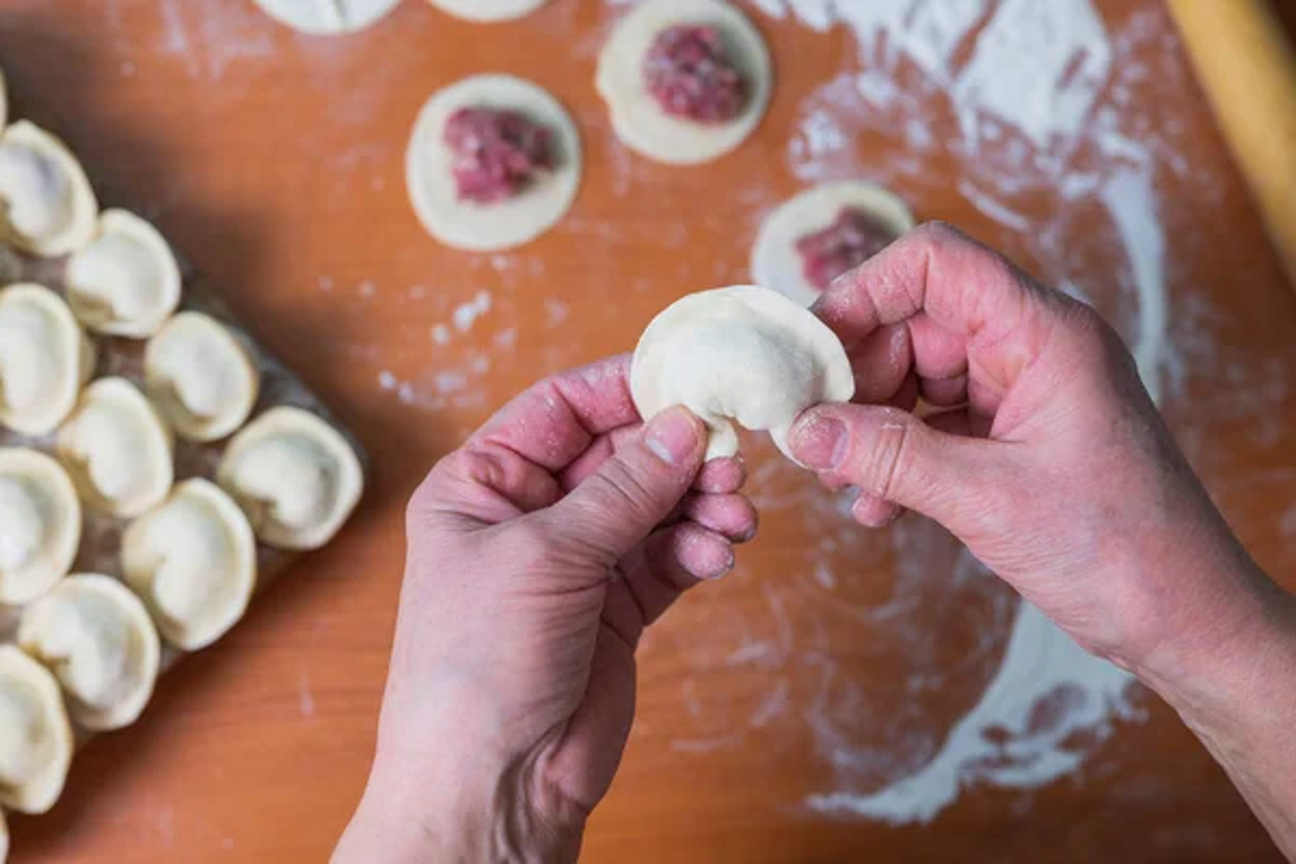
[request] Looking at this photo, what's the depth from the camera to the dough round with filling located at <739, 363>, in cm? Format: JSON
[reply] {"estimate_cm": 38.2}
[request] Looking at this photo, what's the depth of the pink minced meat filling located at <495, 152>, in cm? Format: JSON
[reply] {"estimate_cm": 51.7}
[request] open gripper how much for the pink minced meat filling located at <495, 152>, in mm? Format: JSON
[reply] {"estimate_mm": 35}
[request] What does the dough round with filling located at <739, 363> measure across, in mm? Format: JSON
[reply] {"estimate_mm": 55}
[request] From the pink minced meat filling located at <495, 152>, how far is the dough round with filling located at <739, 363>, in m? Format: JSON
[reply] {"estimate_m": 0.173}
